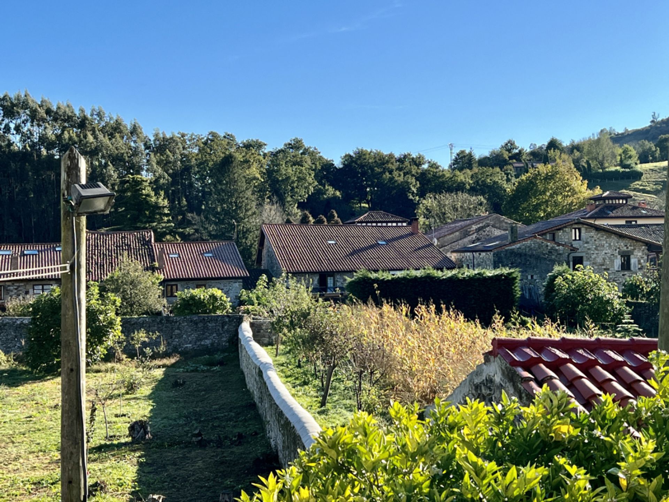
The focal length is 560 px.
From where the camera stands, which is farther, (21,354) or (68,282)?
(21,354)

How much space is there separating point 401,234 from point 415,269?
4883 mm

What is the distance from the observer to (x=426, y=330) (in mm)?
11133

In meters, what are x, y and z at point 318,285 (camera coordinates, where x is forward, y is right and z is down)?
(31.56, -0.87, 1.92)

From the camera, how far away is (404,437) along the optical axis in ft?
8.29

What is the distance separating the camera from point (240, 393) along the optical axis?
43.0 feet

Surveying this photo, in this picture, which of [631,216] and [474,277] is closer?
[474,277]

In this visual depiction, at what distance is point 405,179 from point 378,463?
63.6 meters

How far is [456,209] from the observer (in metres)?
59.0

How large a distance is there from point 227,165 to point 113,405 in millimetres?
43438

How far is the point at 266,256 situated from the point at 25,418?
80.9ft

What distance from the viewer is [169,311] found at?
76.9 ft

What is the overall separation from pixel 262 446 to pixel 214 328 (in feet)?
35.9

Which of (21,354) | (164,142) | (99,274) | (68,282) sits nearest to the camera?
(68,282)

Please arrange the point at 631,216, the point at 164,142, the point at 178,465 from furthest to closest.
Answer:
the point at 164,142 > the point at 631,216 > the point at 178,465

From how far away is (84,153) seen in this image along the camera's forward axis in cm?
4894

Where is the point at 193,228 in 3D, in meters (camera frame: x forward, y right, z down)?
(51.56, -12.86, -2.06)

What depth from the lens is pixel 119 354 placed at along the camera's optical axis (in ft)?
57.5

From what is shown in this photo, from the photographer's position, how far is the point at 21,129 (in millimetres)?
48750

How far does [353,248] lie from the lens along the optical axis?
33.6 m

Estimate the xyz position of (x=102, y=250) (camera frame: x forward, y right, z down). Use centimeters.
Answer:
(3127, -1286, -5)

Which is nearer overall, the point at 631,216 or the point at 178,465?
the point at 178,465

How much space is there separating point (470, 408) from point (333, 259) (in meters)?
29.4
